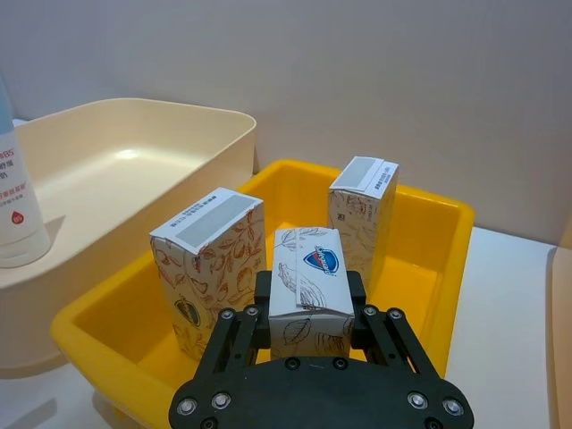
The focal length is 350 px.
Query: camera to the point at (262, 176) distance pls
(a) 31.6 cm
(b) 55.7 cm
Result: (a)
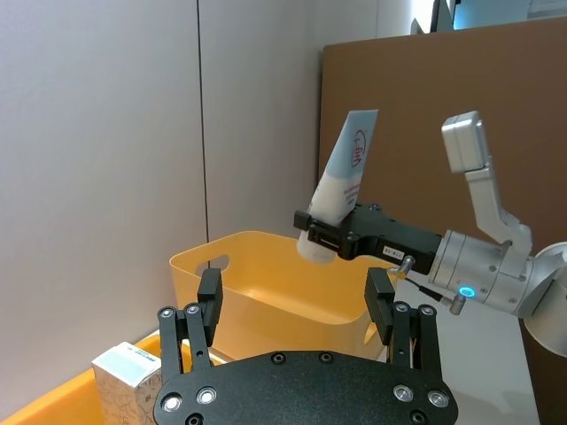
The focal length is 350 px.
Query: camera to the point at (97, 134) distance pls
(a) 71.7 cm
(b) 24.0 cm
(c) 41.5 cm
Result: (c)
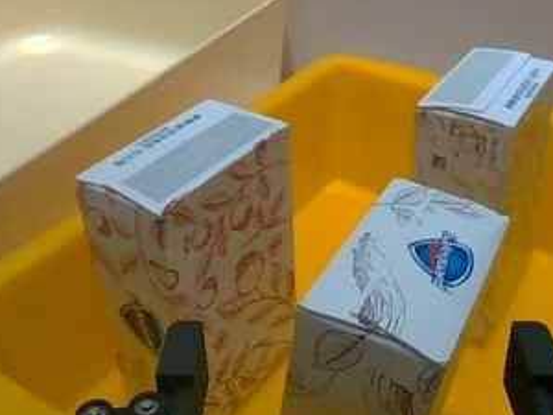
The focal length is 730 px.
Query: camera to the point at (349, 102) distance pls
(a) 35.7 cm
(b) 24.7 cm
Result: (a)
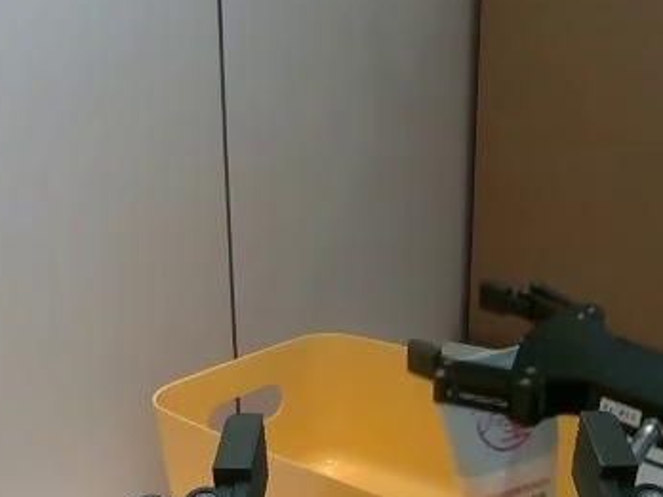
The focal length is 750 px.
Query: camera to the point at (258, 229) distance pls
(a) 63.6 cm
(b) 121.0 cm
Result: (a)
